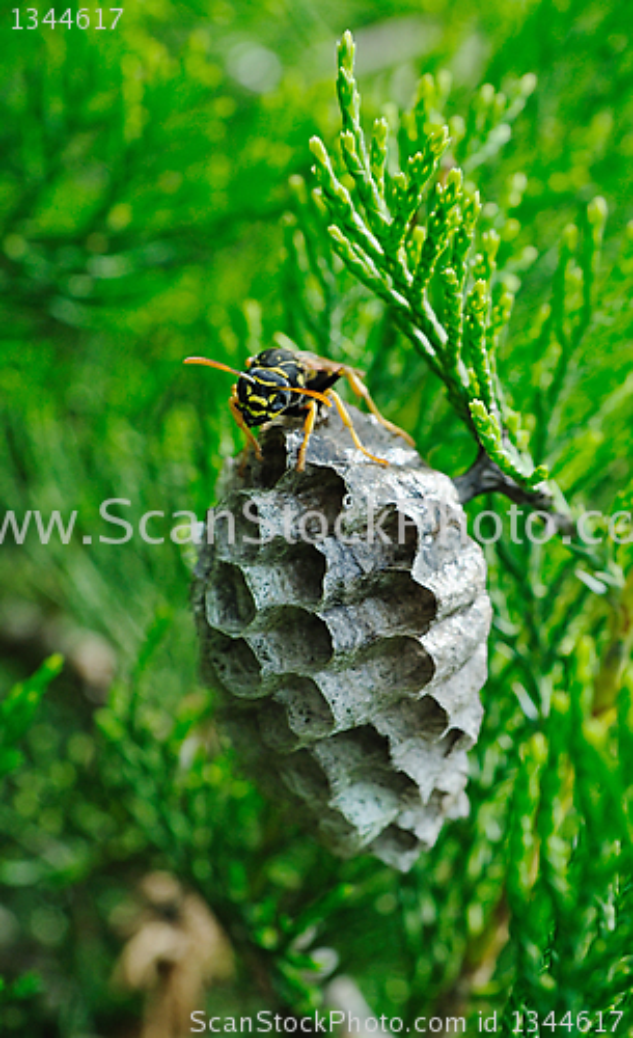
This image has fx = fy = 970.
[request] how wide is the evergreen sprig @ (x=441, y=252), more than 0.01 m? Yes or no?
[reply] Yes
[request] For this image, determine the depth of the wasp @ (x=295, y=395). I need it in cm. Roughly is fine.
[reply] 9
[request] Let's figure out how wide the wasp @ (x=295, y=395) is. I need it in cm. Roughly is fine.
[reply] 1
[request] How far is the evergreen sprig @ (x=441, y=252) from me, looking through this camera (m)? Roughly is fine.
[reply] 0.08
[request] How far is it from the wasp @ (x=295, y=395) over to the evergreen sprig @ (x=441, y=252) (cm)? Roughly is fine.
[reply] 2
